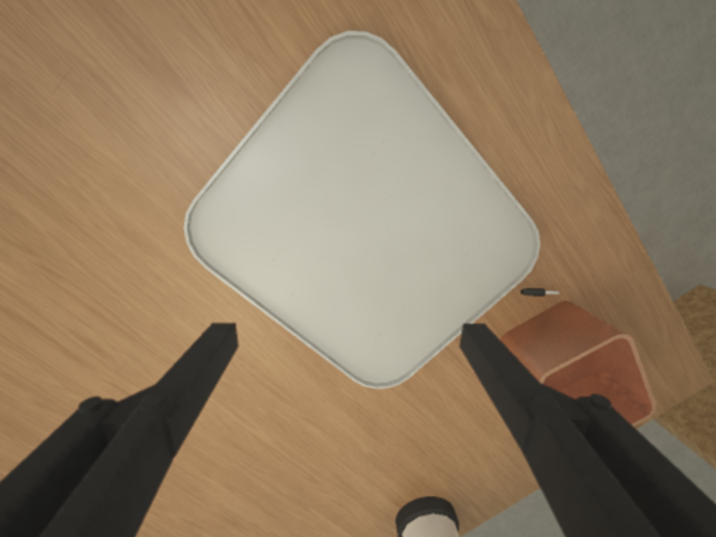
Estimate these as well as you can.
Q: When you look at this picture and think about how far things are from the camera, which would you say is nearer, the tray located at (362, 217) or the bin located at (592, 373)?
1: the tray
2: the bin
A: 1
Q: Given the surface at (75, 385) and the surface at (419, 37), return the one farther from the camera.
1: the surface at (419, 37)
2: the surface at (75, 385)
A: 2
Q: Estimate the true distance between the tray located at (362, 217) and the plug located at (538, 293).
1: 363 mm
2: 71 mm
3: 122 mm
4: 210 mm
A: 4
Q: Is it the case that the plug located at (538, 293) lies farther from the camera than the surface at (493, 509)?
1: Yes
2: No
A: 2
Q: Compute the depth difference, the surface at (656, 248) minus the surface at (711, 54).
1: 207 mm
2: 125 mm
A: 1
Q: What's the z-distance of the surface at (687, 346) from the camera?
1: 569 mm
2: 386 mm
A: 2
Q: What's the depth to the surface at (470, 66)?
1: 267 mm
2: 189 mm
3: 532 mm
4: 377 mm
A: 1
